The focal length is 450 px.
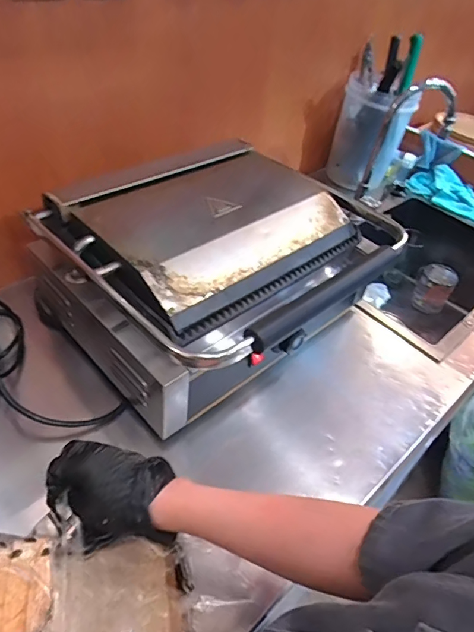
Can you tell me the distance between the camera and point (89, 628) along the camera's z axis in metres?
0.391

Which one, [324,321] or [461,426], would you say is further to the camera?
[461,426]

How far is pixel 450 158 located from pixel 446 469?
2.900 ft

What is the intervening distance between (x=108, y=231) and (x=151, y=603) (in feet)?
1.294

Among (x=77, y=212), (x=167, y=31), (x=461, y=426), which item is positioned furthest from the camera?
(x=461, y=426)

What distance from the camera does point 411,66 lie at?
3.185ft

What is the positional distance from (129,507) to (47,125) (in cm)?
54.3

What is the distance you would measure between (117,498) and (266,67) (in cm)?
83.4

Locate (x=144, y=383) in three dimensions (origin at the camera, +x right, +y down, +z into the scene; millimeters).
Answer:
(-106, 77, 510)

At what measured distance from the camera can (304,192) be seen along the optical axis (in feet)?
2.320

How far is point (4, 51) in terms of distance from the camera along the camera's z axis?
0.556 meters

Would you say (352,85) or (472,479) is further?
(472,479)

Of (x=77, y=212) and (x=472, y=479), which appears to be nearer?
(x=77, y=212)

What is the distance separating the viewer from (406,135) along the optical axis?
3.680 ft

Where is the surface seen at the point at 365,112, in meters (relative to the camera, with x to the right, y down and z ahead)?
(0.281, -0.444, 0.980)

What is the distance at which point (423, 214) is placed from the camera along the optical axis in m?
1.172

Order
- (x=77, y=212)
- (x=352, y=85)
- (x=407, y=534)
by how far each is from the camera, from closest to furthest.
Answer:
(x=407, y=534)
(x=77, y=212)
(x=352, y=85)

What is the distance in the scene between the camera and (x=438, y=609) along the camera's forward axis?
0.696ft

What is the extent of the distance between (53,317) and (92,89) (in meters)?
0.343

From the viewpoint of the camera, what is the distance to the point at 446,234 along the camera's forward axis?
1173mm

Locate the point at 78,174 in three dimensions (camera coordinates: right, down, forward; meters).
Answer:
(-0.254, -0.227, 0.721)

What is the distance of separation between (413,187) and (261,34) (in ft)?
1.841

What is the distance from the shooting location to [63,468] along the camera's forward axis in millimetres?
399
